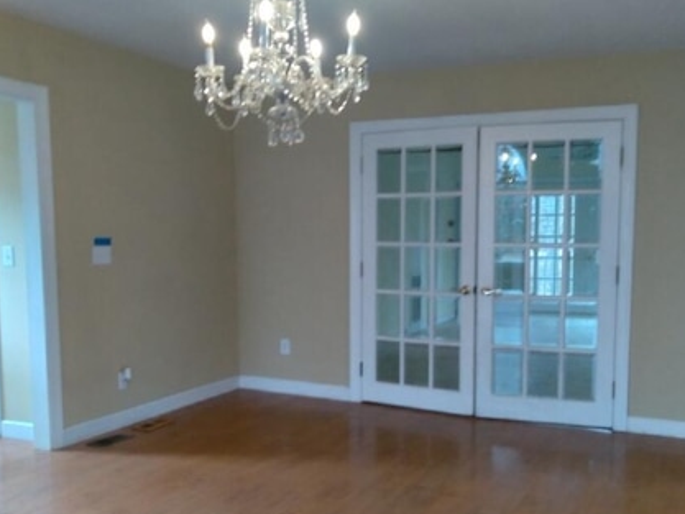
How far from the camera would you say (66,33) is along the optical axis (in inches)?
172

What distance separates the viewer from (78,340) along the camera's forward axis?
4470 mm

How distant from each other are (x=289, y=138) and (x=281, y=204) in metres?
2.54

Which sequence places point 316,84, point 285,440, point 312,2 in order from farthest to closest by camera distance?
point 285,440 > point 312,2 > point 316,84

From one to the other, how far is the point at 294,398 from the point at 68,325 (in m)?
1.93

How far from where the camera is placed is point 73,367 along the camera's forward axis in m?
4.43

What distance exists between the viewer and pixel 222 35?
14.2ft

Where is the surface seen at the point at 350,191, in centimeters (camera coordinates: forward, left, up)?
(549, -6, 49)

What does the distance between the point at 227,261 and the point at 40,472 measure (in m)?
2.35

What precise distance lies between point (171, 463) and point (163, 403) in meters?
1.15

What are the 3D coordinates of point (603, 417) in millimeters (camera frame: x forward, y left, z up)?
(4741, -1731, -1067)

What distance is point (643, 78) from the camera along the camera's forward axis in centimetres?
463

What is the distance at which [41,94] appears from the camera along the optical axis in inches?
166

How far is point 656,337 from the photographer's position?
4.61m

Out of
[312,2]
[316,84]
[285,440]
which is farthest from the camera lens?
[285,440]

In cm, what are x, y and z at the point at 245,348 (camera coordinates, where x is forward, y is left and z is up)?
(599, 80, -76)

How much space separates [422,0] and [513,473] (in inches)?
98.6

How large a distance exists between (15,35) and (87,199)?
992 mm

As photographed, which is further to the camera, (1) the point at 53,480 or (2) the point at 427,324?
(2) the point at 427,324

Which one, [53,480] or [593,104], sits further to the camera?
[593,104]

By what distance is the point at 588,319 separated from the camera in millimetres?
4756

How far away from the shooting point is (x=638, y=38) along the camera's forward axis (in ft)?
14.1

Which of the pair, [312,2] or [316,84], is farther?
[312,2]
